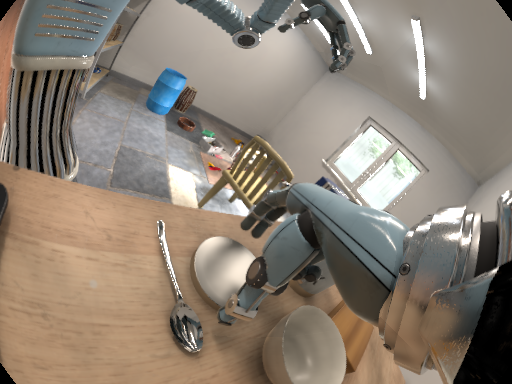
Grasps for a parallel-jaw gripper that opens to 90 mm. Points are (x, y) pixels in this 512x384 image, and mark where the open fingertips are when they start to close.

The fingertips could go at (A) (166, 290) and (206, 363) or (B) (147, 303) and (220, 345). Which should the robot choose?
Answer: B

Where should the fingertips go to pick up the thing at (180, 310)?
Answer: [[159, 292], [186, 290]]

